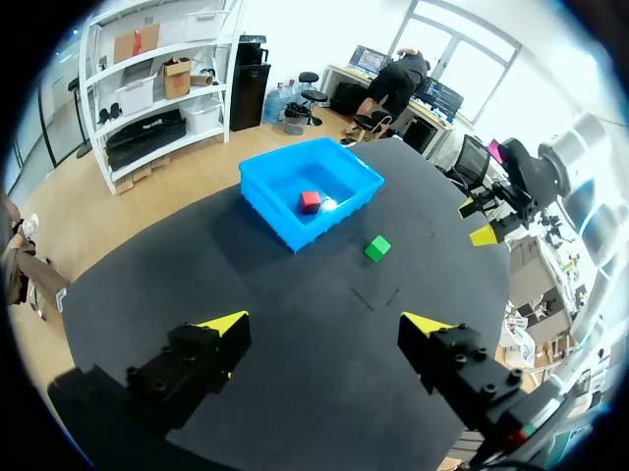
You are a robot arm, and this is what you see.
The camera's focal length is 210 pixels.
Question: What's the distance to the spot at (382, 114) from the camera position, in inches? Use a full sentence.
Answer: Along the camera's viewing axis, the spot at (382, 114) is 63.4 inches out.

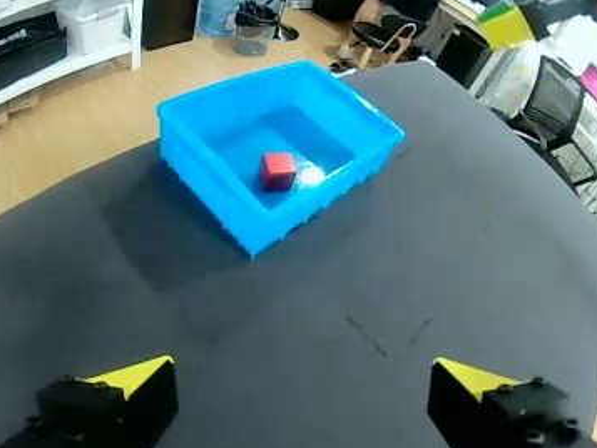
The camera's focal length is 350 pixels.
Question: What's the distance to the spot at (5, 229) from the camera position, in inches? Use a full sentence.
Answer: Along the camera's viewing axis, the spot at (5, 229) is 10.1 inches out.

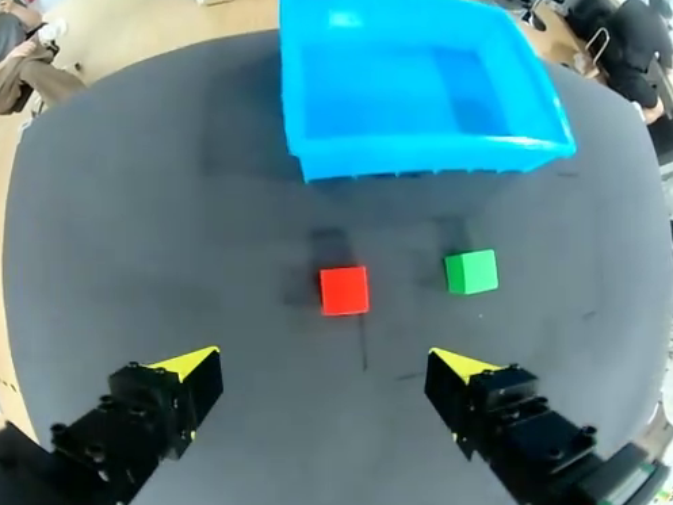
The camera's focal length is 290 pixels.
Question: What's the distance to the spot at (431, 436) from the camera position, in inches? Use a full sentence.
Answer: Along the camera's viewing axis, the spot at (431, 436) is 8.0 inches out.

